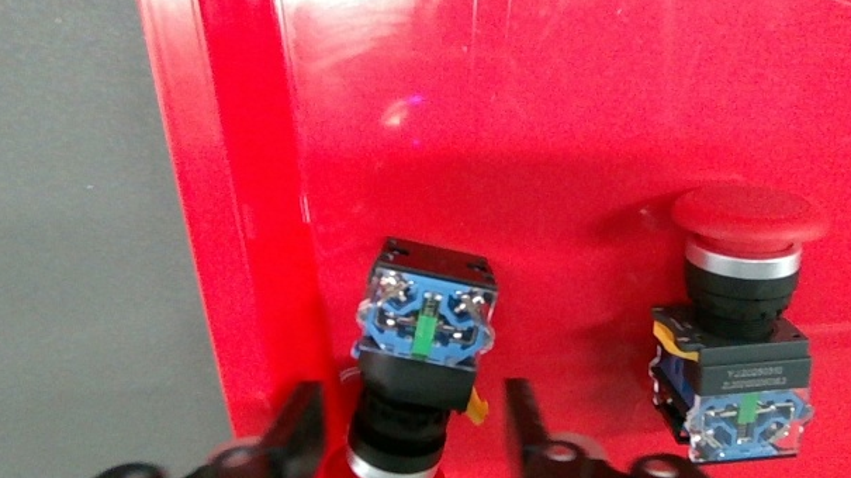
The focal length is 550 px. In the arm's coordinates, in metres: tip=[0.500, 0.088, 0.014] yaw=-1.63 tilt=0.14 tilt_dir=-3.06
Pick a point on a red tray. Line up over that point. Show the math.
Red tray: pixel (495, 70)
Spot straight below the gripper: (414, 431)
Error right in the image ≈ 0.026 m
Error up in the image ≈ 0.105 m
Image right, in the arm's axes = (cos(yaw), sin(yaw)) = (cos(-1.63), sin(-1.63)) = (-0.059, -0.998)
Image up, in the arm's axes = (-sin(yaw), cos(yaw)) = (0.998, -0.059)
Move = error right × image right + error up × image up = 0.026 × (-0.059, -0.998) + 0.105 × (0.998, -0.059) = (0.103, -0.032) m
Goal = tip + move = (0.500, 0.088) + (0.103, -0.032) = (0.603, 0.056) m
Distance to move = √(0.103² + (-0.032)²) = 0.108 m
Lined up already (within 0.02 m)? 0.108 ≥ 0.02, so no
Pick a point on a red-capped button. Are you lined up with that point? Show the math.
Red-capped button: pixel (740, 220)
Spot straight below the gripper: (414, 431)
Error right in the image ≈ 0.088 m
Error up in the image ≈ 0.064 m
Image right, in the arm's axes = (cos(yaw), sin(yaw)) = (cos(-1.63), sin(-1.63)) = (-0.059, -0.998)
Image up, in the arm's axes = (-sin(yaw), cos(yaw)) = (0.998, -0.059)
Move = error right × image right + error up × image up = 0.088 × (-0.059, -0.998) + 0.064 × (0.998, -0.059) = (0.059, -0.092) m
Goal = tip + move = (0.500, 0.088) + (0.059, -0.092) = (0.559, -0.004) m
Distance to move = √(0.059² + (-0.092)²) = 0.109 m
Lined up (within 0.02 m)? 0.109 ≥ 0.02, so no
